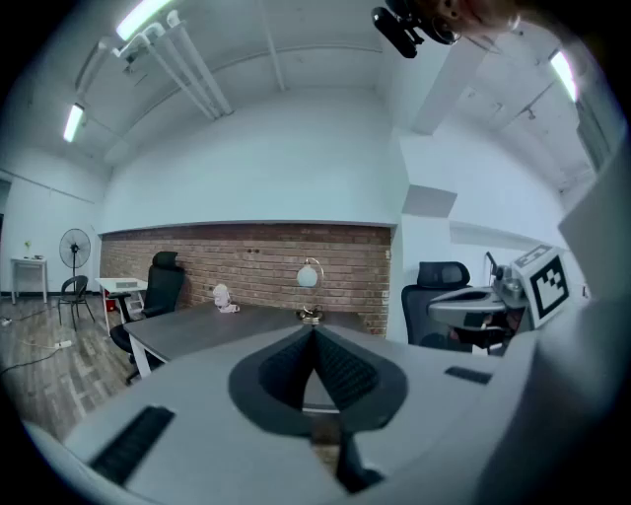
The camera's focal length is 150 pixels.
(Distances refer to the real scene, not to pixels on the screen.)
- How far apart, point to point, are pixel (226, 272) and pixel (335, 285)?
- 938 millimetres
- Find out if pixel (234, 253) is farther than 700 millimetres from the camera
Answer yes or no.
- yes
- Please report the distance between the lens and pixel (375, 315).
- 1062 millimetres
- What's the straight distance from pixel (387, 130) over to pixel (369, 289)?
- 1417 millimetres
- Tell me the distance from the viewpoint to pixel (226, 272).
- 1181 millimetres
